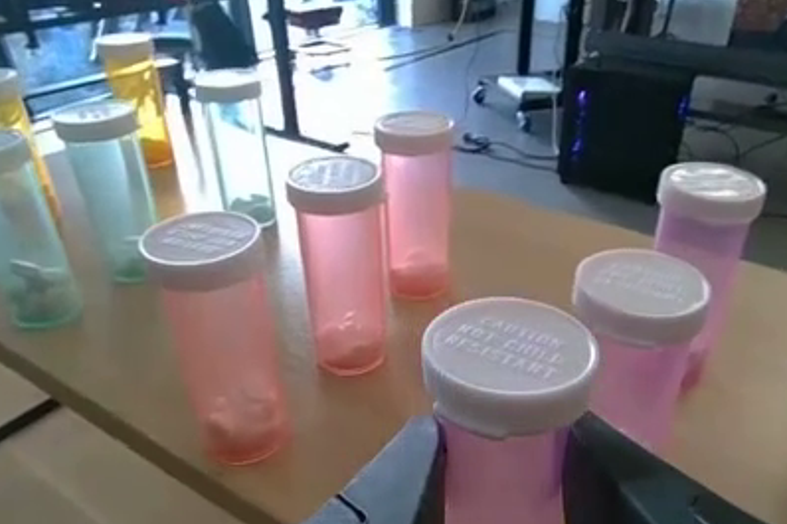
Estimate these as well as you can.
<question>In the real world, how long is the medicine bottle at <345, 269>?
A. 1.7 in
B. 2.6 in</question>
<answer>B</answer>
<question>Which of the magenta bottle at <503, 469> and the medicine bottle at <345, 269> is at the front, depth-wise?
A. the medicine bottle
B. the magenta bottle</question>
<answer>B</answer>
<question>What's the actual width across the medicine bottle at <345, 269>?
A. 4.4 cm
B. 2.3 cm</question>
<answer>B</answer>
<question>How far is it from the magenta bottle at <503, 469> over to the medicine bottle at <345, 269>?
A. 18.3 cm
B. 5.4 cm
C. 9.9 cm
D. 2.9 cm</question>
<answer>C</answer>
